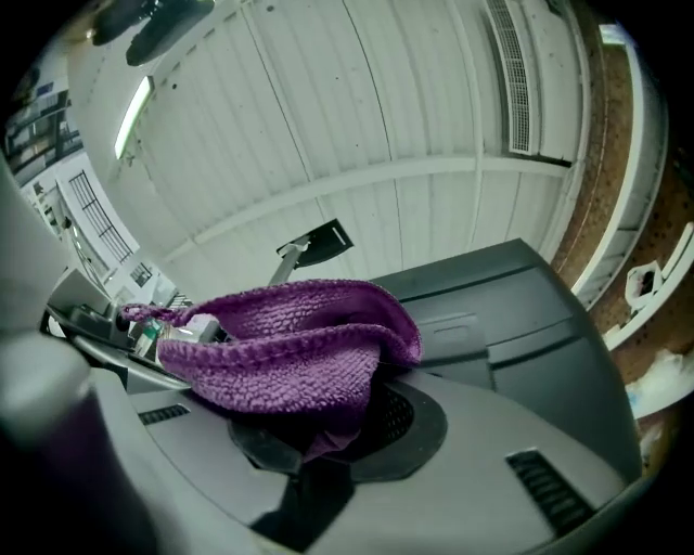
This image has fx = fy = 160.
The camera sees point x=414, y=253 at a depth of 1.73m.
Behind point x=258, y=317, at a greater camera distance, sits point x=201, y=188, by 1.33m.
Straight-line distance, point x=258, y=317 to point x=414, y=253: 1.88m.
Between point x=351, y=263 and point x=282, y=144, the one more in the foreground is point x=282, y=144.
